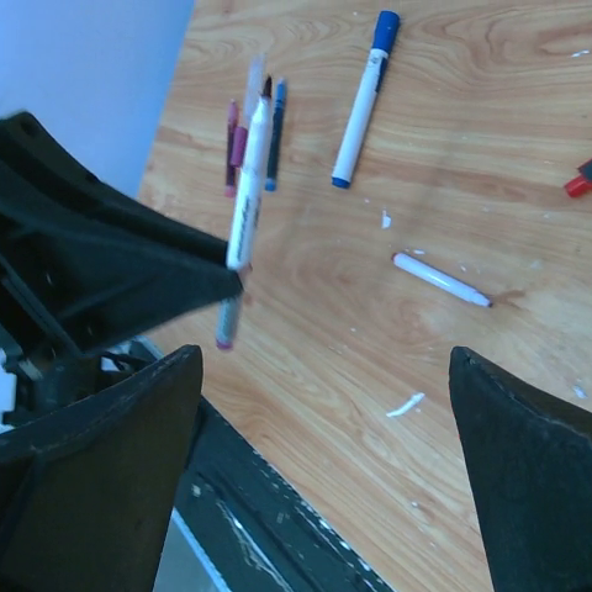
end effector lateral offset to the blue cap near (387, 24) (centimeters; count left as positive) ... -5.4
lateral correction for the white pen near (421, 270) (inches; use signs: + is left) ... -2.7
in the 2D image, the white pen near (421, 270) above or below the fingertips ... above
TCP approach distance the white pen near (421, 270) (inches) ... 5.5
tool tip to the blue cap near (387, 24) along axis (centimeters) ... 32.7
